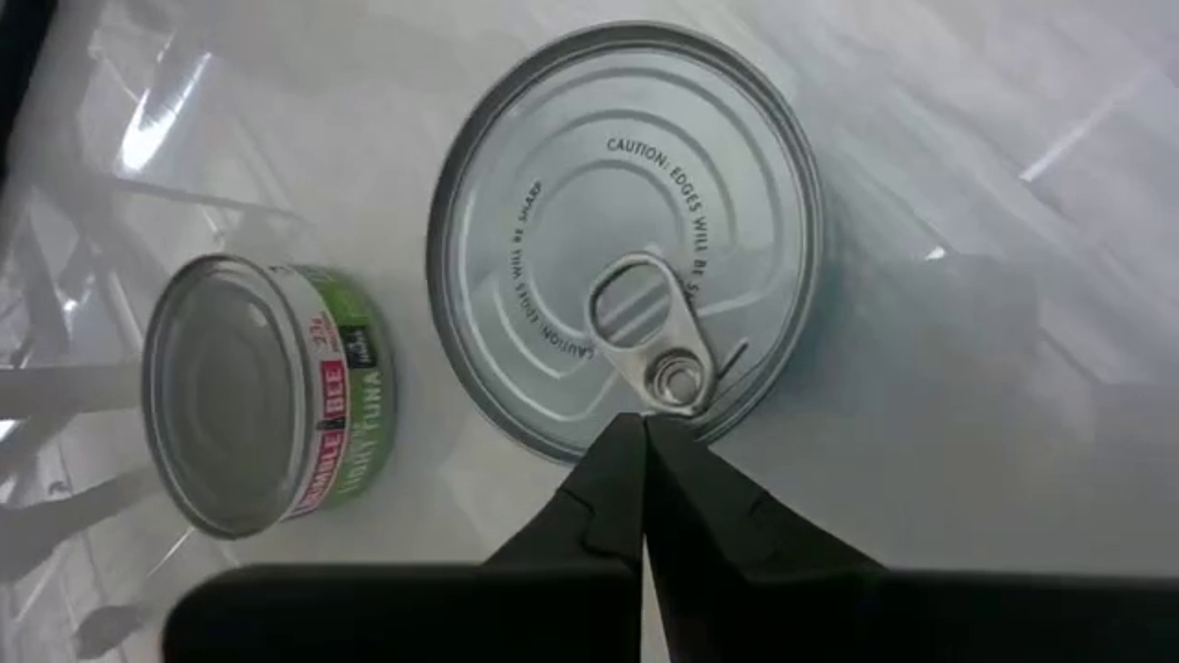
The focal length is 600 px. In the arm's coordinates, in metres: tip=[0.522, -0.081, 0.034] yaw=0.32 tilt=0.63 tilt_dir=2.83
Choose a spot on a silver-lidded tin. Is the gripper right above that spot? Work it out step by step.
Silver-lidded tin: at (632, 150)
Going straight down, the gripper lands at: (709, 414)
Gap right in the image ≈ -0.003 m
Gap up in the image ≈ 0.052 m
Image right, in the arm's axes = (cos(yaw), sin(yaw)) = (cos(0.32), sin(0.32)) = (0.949, 0.315)
Image up, in the arm's axes = (-sin(yaw), cos(yaw)) = (-0.315, 0.949)
Move = gap right × image right + gap up × image up = -0.003 × (0.949, 0.315) + 0.052 × (-0.315, 0.949) = (-0.019, 0.048) m
Target = tip + move = (0.522, -0.081) + (-0.019, 0.048) = (0.503, -0.033) m
Length of the move = √((-0.019)² + 0.048²) = 0.052 m
Lined up (within 0.02 m)? 0.052 ≥ 0.02, so no
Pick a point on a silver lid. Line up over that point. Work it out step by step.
Silver lid: at (223, 350)
Going straight down, the gripper lands at: (709, 414)
Gap right in the image ≈ -0.131 m
Gap up in the image ≈ 0.014 m
Image right, in the arm's axes = (cos(yaw), sin(yaw)) = (cos(0.32), sin(0.32)) = (0.949, 0.315)
Image up, in the arm's axes = (-sin(yaw), cos(yaw)) = (-0.315, 0.949)
Move = gap right × image right + gap up × image up = -0.131 × (0.949, 0.315) + 0.014 × (-0.315, 0.949) = (-0.129, -0.028) m
Target = tip + move = (0.522, -0.081) + (-0.129, -0.028) = (0.393, -0.109) m
Length of the move = √((-0.129)² + (-0.028)²) = 0.132 m
Already lined up (within 0.02 m)? 0.132 ≥ 0.02, so no
